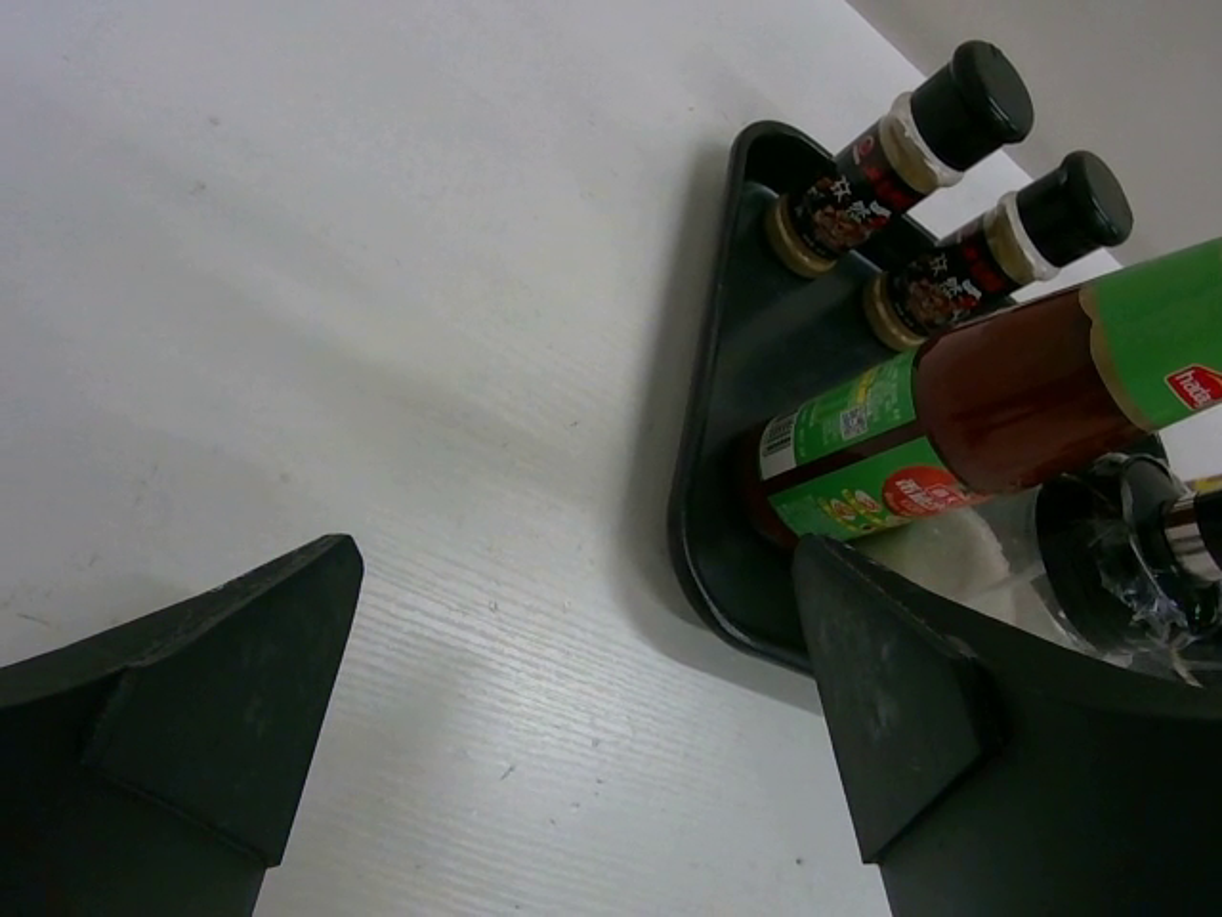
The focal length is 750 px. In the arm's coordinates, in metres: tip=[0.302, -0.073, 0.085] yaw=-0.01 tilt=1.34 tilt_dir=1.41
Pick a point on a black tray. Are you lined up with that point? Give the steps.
Black tray: at (783, 335)
Where the gripper would land if lowered straight down: (438, 617)
Offset right in the picture ≈ 0.142 m
Offset up in the picture ≈ 0.138 m
Picture right, in the arm's axes = (cos(yaw), sin(yaw)) = (cos(-0.01), sin(-0.01)) = (1.000, -0.010)
Picture up, in the arm's axes = (-sin(yaw), cos(yaw)) = (0.010, 1.000)
Move = offset right × picture right + offset up × picture up = 0.142 × (1.000, -0.010) + 0.138 × (0.010, 1.000) = (0.143, 0.137) m
Target = tip + move = (0.302, -0.073) + (0.143, 0.137) = (0.445, 0.064) m
Distance to move = √(0.143² + 0.137²) = 0.198 m
Lined up (within 0.02 m)? 0.198 ≥ 0.02, so no
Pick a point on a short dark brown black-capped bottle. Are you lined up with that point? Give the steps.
Short dark brown black-capped bottle: at (969, 109)
Where the gripper would land if lowered straight down: (438, 617)
Offset right in the picture ≈ 0.139 m
Offset up in the picture ≈ 0.176 m
Picture right, in the arm's axes = (cos(yaw), sin(yaw)) = (cos(-0.01), sin(-0.01)) = (1.000, -0.010)
Picture up, in the arm's axes = (-sin(yaw), cos(yaw)) = (0.010, 1.000)
Move = offset right × picture right + offset up × picture up = 0.139 × (1.000, -0.010) + 0.176 × (0.010, 1.000) = (0.141, 0.175) m
Target = tip + move = (0.302, -0.073) + (0.141, 0.175) = (0.443, 0.102) m
Distance to move = √(0.141² + 0.175²) = 0.225 m
Lined up (within 0.02 m)? 0.225 ≥ 0.02, so no
